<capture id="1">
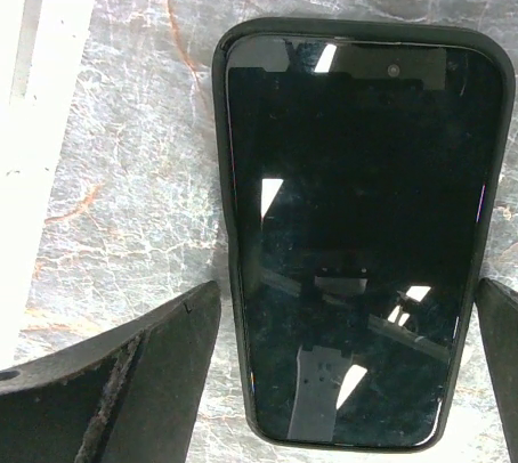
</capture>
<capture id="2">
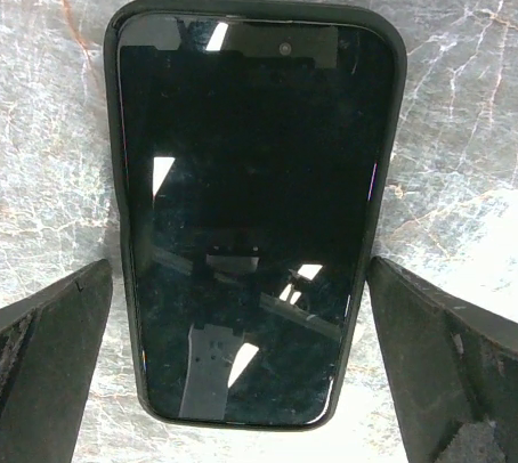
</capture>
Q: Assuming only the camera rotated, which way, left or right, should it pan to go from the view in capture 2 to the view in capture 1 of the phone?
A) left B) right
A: A
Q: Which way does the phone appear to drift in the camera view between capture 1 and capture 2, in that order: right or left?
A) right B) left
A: B
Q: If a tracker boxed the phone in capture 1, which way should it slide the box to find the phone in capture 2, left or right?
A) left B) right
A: A
